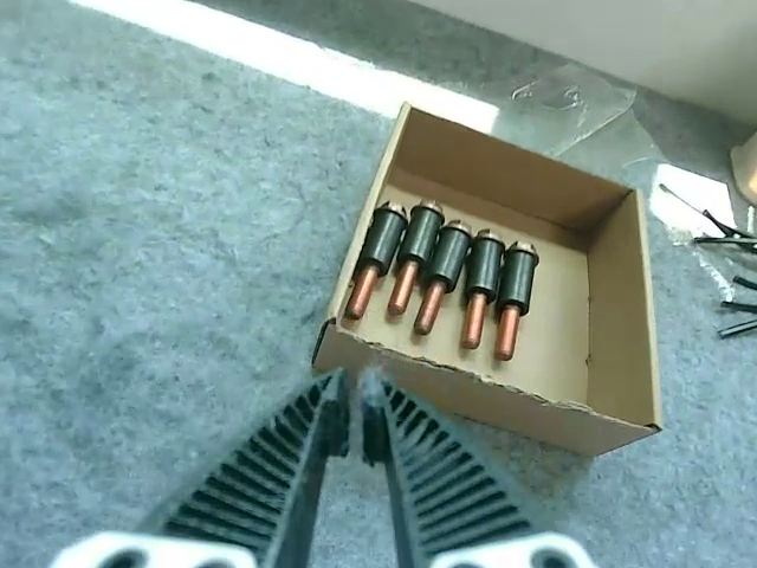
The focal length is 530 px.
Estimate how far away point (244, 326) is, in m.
0.257
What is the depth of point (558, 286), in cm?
32.3
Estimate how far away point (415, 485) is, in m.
0.092
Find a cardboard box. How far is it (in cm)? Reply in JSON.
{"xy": [580, 387], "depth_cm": 28.8}
